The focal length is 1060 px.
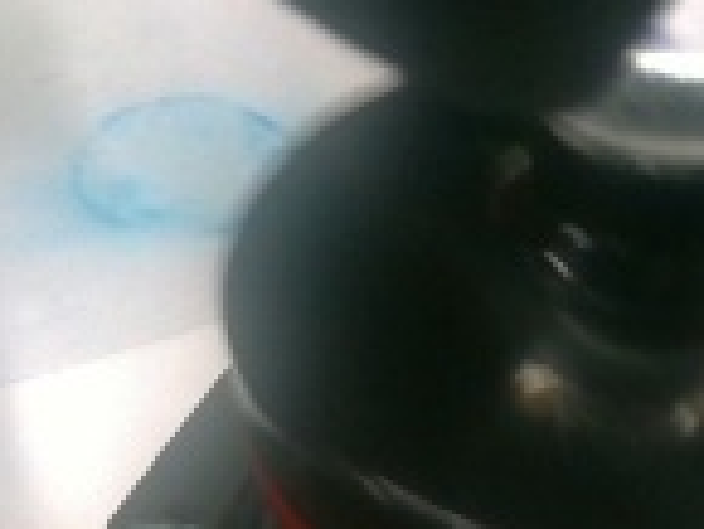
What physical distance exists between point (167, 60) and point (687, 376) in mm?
210

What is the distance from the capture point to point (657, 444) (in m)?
0.06

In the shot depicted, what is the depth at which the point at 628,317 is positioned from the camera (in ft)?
0.23

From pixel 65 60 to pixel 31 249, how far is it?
0.200 ft

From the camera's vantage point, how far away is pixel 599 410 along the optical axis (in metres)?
0.07

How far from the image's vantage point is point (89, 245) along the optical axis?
217 millimetres

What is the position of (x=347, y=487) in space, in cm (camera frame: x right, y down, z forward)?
(0.0, 1.4, 6.7)

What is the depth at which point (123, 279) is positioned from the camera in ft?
0.69

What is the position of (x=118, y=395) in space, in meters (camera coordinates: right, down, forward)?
(-0.039, 0.023, 0.191)

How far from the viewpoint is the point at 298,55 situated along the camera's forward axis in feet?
0.86

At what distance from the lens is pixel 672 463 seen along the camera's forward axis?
0.06 metres

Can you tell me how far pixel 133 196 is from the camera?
22.7 cm

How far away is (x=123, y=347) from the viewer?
0.20 m

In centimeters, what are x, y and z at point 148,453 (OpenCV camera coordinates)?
(-3.3, 3.2, 18.1)
